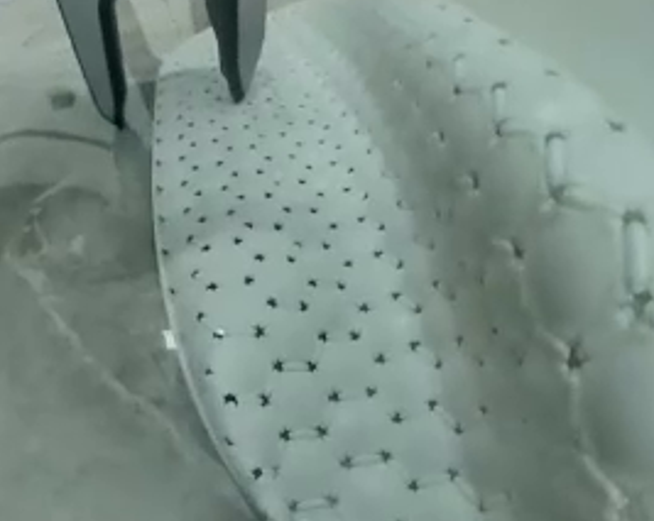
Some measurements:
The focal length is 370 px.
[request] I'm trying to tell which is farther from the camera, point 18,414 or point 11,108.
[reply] point 11,108
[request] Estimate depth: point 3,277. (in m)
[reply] 0.149
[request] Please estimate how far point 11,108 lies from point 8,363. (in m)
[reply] 0.252
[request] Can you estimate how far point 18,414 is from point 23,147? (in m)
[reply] 0.202
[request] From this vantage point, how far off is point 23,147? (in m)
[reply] 0.216
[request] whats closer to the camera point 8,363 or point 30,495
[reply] point 30,495
